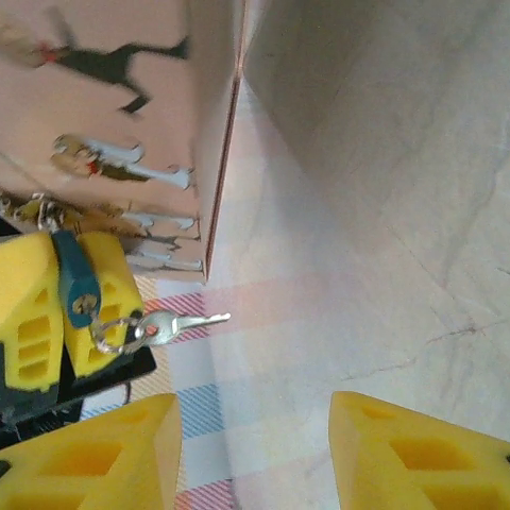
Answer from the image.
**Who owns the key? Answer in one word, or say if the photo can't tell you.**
Unknown

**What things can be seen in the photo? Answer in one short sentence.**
There is a silver key on a ring with a blue tag-like piece, yellow and black gripper-like parts, a panel with cartoon figures, and a checked covering.

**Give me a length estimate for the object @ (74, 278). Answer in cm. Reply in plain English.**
Looks like 3.4 centimeters.

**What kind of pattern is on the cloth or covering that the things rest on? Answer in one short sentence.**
It has a checked pattern with coloured, striped squares on a pale background.

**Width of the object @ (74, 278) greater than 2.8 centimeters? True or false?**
false

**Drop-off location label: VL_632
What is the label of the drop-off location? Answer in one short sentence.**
The drop-off location is labelled VL_632.

